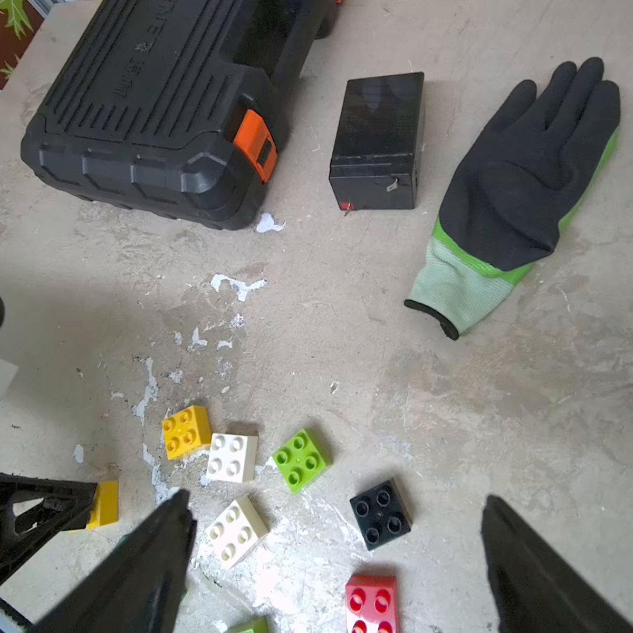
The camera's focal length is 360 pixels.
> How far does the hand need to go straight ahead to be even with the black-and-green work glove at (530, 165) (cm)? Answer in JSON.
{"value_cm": 24.0}
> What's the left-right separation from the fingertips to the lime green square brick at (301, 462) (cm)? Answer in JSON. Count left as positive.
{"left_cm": 2.2}
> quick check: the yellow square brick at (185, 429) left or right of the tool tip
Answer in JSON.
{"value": "left"}
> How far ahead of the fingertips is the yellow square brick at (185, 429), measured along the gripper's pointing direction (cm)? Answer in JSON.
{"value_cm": 16.2}
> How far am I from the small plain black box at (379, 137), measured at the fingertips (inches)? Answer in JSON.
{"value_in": 10.9}
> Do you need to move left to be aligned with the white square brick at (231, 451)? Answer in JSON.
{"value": true}
